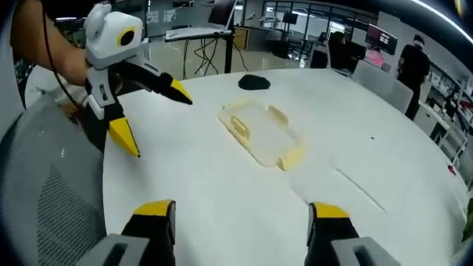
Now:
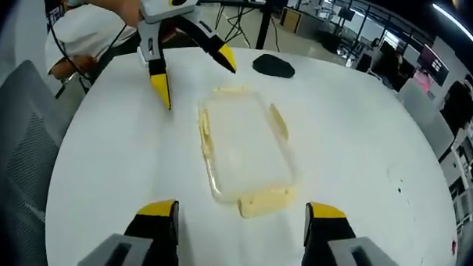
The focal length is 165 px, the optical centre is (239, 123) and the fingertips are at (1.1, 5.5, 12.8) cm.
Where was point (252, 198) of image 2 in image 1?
[286, 156]
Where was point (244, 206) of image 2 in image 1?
[283, 162]
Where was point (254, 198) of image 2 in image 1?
[286, 156]
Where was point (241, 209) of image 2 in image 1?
[282, 165]
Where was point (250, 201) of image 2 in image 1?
[285, 158]
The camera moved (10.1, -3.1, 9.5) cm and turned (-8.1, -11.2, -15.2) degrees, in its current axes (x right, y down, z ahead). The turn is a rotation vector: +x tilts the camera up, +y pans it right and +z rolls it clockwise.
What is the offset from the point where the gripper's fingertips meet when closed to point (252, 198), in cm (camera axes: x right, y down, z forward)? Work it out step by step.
In image 1: (286, 156)
Lens distortion: small
Corrected for the turn = (286, 156) rotated by (8.1, 11.2, 15.2) degrees = (313, 150)
Shift in x = 313 - 252 = 61 px
Pixels from centre = 313 - 239 = 74 px
Depth = (focal length * move right - pixels from centre * move ahead) / shift = (165 * 10.1 - 74 * 9.5) / 61 = (1666.5 - 703) / 61 = 963.5 / 61 = 15.8 cm
Right of the camera ≈ 1.4 cm
Down from the camera ≈ 7.9 cm
Offset = (right, down, depth) - fingertips = (1.4, 7.9, 15.8) - (1.1, 5.5, 12.8) = (0.3, 2.4, 3.0) cm
Would the fingertips close on that exact spot? no
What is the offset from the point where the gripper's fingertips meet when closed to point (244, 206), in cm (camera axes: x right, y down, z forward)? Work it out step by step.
In image 1: (283, 162)
Lens distortion: small
Corrected for the turn = (283, 162) rotated by (8.1, 11.2, 15.2) degrees = (308, 155)
Shift in x = 308 - 244 = 64 px
Pixels from centre = 308 - 239 = 69 px
Depth = (focal length * move right - pixels from centre * move ahead) / shift = (165 * 10.1 - 69 * 9.5) / 64 = (1666.5 - 655.5) / 64 = 1011 / 64 = 15.8 cm
Right of the camera ≈ 0.6 cm
Down from the camera ≈ 8.7 cm
Offset = (right, down, depth) - fingertips = (0.6, 8.7, 15.8) - (1.1, 5.5, 12.8) = (-0.5, 3.2, 3.0) cm
Would the fingertips close on that exact spot? no
